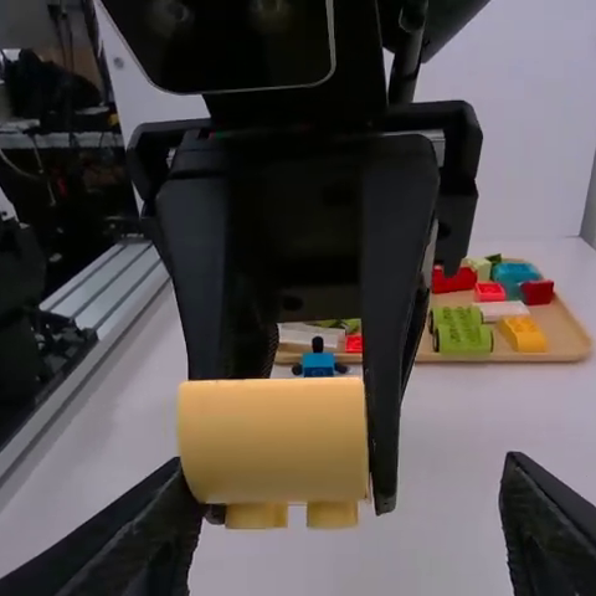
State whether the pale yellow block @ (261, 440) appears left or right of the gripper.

Left.

